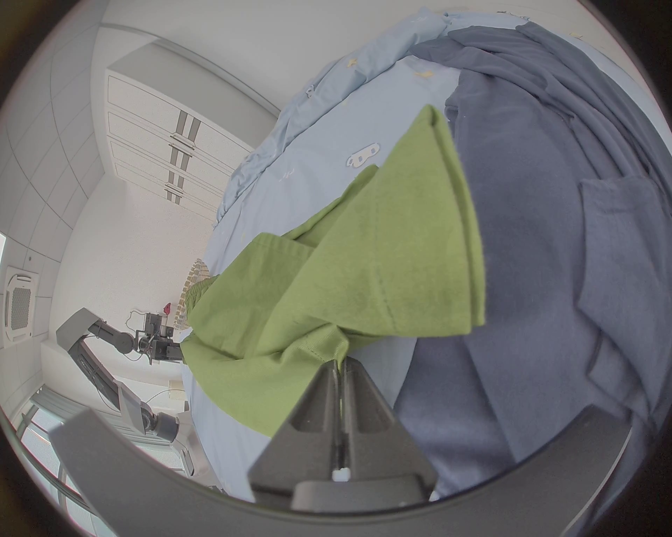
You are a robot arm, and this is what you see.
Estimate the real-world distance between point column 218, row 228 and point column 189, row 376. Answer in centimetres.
89 cm.
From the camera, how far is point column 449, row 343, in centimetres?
8 cm.
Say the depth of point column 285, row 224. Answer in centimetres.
28 cm.
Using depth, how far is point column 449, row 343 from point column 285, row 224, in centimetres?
27 cm.
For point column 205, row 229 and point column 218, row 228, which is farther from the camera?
Point column 205, row 229.
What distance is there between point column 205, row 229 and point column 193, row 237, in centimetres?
25 cm.
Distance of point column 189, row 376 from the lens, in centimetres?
47 cm.
